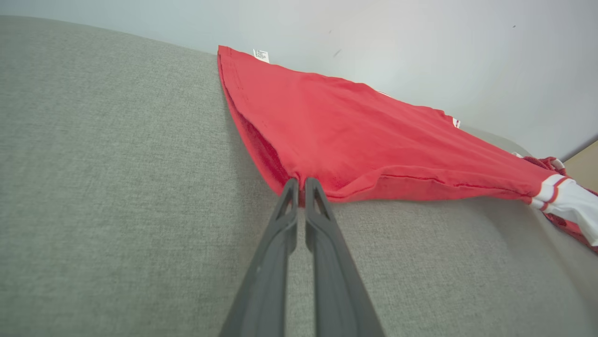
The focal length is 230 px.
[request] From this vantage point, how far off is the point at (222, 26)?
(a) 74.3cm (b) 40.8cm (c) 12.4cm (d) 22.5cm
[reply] b
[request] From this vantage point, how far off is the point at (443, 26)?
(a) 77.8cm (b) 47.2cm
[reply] b
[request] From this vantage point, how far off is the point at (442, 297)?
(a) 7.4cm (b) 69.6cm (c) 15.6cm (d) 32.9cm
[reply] c
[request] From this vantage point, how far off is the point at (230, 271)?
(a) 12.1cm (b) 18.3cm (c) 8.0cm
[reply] a
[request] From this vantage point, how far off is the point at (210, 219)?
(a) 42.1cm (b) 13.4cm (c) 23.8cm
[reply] b
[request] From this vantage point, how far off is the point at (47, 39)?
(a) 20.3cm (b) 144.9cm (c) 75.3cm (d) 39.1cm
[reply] a
